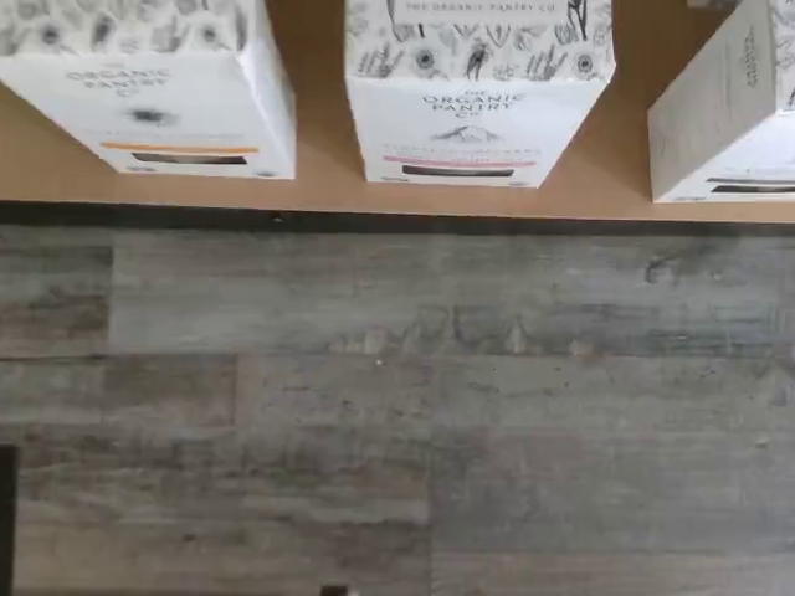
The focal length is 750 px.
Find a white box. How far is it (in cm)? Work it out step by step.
Pixel: (470, 93)
Edges: (349, 93), (600, 93)
Apparent size = 600 - 349 = 251 px
Real size ≈ 11.7 cm
Distance from the camera = focal length · real size / apparent size = 750 · 11.7 / 251 = 35.0 cm
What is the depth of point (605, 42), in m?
0.334
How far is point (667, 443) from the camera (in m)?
0.564
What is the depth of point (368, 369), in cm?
57.0
